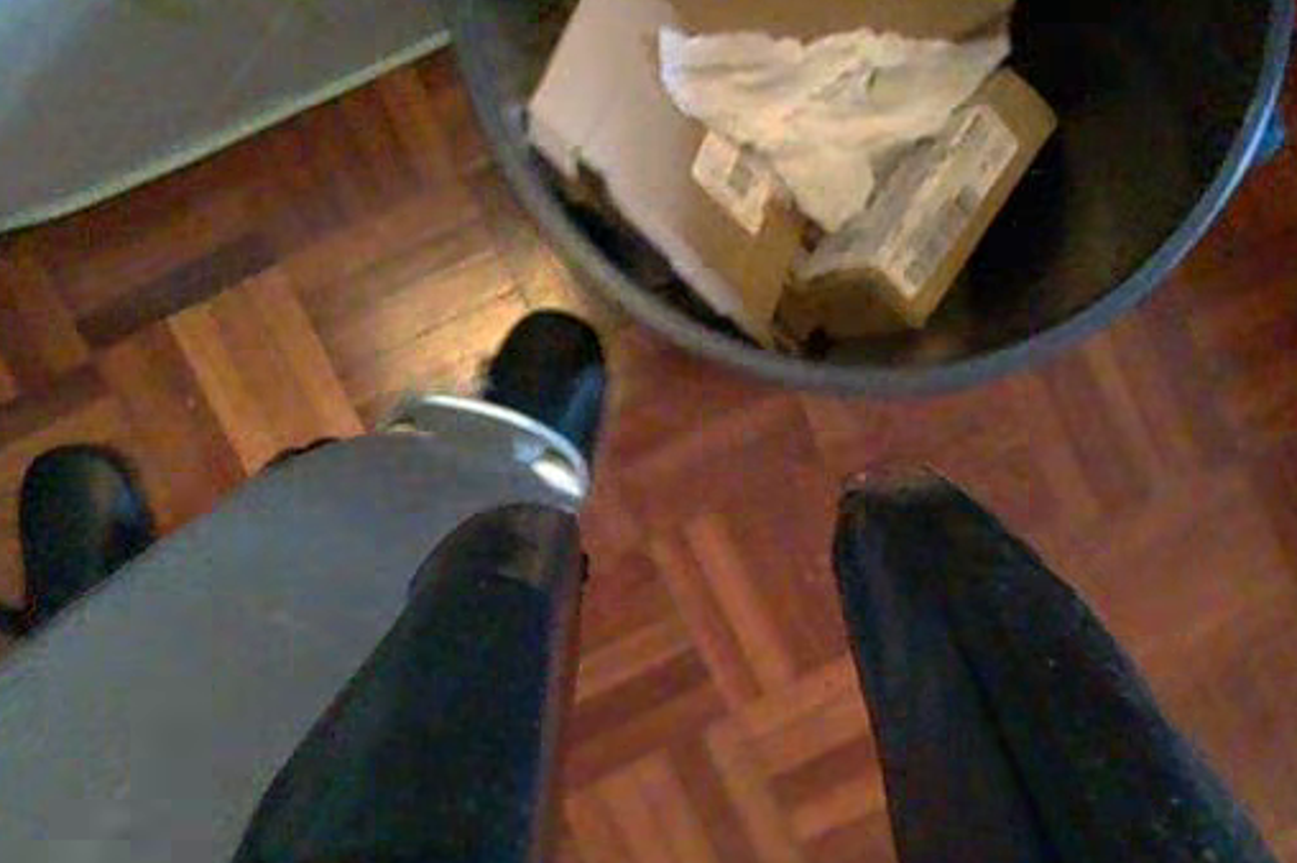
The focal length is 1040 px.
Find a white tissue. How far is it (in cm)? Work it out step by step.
Position in the image: (831, 103)
Edges: (832, 231), (833, 37)
Apparent size = √((833 - 832)² + (231 - 37)²) = 194 px
True size ≈ 9.5 cm
Depth = focal length · true size / apparent size = 1040 · 9.5 / 194 = 50.9 cm
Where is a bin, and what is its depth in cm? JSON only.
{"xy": [1152, 19], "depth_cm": 41.9}
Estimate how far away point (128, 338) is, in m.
0.639
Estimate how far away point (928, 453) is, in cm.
67.2
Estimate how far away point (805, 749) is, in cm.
68.5
